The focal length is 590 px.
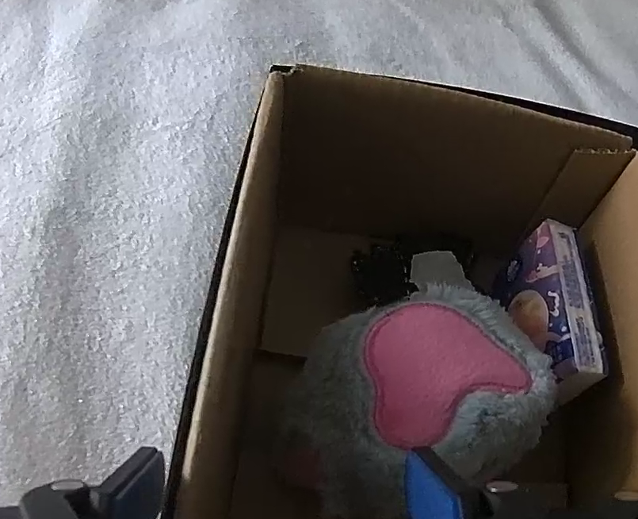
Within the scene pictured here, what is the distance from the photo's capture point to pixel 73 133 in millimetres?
324

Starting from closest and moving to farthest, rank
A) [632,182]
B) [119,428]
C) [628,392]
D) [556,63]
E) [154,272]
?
[628,392], [632,182], [119,428], [154,272], [556,63]

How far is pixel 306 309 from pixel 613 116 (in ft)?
0.877

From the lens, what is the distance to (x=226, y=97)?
0.343 metres

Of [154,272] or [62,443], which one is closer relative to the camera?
[62,443]

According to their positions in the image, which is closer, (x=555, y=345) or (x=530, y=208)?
(x=555, y=345)

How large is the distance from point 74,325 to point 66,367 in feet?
0.069

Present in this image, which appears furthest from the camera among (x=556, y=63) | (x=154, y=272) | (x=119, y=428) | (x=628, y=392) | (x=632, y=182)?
(x=556, y=63)

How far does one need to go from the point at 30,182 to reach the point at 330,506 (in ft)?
0.790

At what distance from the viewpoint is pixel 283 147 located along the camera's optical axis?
0.232 metres

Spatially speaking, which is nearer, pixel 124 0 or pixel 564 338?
pixel 564 338

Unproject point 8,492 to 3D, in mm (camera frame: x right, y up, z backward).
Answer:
(-128, -94, -205)

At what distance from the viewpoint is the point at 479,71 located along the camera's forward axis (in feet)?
1.236

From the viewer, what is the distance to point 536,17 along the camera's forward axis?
1.377ft

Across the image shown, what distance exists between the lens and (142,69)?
1.186 feet

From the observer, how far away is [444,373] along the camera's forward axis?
0.167 meters

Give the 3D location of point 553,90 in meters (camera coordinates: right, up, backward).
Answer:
(0.161, 0.118, -0.372)

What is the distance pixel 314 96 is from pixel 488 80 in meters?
0.206

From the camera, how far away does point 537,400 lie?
16.7 centimetres

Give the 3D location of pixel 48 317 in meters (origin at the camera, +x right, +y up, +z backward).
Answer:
(-0.125, -0.025, -0.253)

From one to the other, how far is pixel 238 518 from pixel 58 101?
0.277m

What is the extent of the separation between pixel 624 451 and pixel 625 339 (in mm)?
41

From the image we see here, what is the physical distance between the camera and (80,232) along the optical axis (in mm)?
283
